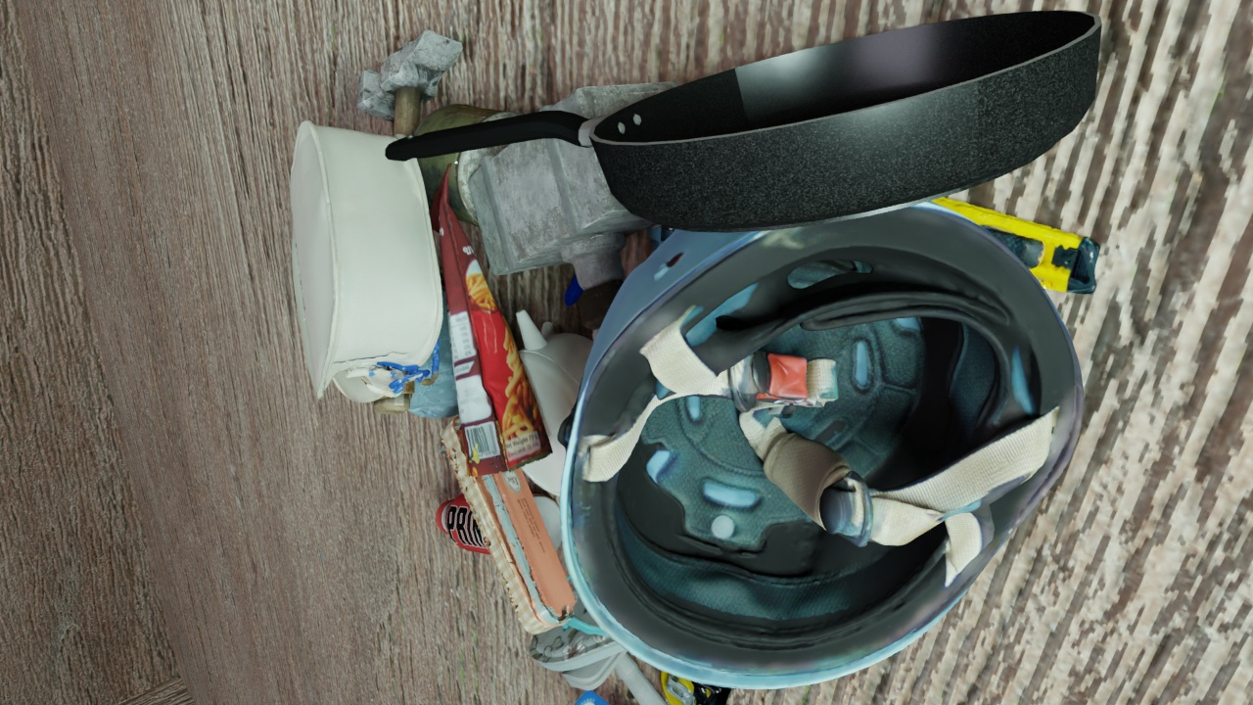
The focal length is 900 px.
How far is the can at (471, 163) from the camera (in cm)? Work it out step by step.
Edge pixels: (499, 110), (460, 219)
Actual size ≈ 9.0 cm
Size in the image = √((499 - 460)² + (219 - 110)²) = 116 px
Depth = focal length × actual size / size in the image = 900 × 9.0 / 116 = 69.8 cm
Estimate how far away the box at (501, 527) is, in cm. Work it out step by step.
Edge pixels: (457, 420), (549, 630)
Actual size ≈ 17.8 cm
Size in the image = √((549 - 457)² + (630 - 420)²) = 229 px
Depth = focal length × actual size / size in the image = 900 × 17.8 / 229 = 70.0 cm
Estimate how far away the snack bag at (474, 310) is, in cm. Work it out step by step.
Edge pixels: (442, 179), (531, 462)
Actual size ≈ 21.3 cm
Size in the image = √((531 - 442)² + (462 - 179)²) = 297 px
Depth = focal length × actual size / size in the image = 900 × 21.3 / 297 = 64.5 cm
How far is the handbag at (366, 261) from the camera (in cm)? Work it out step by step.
Edge pixels: (357, 131), (371, 402)
Actual size ≈ 20.6 cm
Size in the image = √((371 - 357)² + (402 - 131)²) = 271 px
Depth = focal length × actual size / size in the image = 900 × 20.6 / 271 = 68.4 cm
